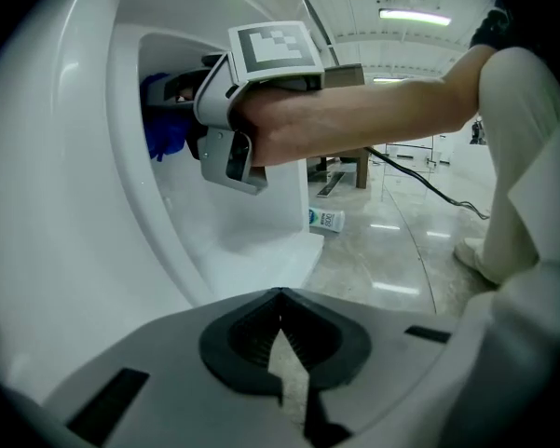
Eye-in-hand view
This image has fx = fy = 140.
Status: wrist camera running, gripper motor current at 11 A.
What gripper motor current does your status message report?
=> 11 A
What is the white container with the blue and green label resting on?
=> The shiny floor
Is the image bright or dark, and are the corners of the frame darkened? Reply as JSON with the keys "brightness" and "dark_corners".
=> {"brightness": "bright", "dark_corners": true}
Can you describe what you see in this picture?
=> A person's arm with a grey device bearing a black-and-white marker reaches into a white, glossy enclosure holding something blue, in a bright room with a shiny floor.
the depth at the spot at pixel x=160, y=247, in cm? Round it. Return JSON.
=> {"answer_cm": 8}
